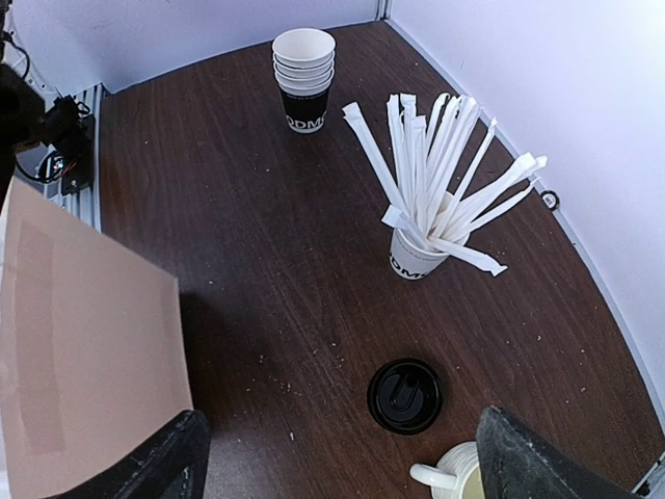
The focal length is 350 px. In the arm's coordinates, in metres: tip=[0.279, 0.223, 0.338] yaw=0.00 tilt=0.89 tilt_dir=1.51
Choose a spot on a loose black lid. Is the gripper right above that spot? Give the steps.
Loose black lid: pixel (404, 395)
Spot straight below the gripper: (323, 420)
Gap right in the image ≈ 0.094 m
Gap up in the image ≈ 0.026 m
Image right, in the arm's axes = (cos(yaw), sin(yaw)) = (cos(0.00), sin(0.00)) = (1.000, 0.000)
Image up, in the arm's axes = (-sin(yaw), cos(yaw)) = (0.000, 1.000)
Move = gap right × image right + gap up × image up = 0.094 × (1.000, 0.000) + 0.026 × (0.000, 1.000) = (0.094, 0.026) m
Goal = tip + move = (0.279, 0.223) + (0.094, 0.026) = (0.373, 0.249) m
Distance to move = √(0.094² + 0.026²) = 0.098 m
Lined up (within 0.02 m)? 0.098 ≥ 0.02, so no
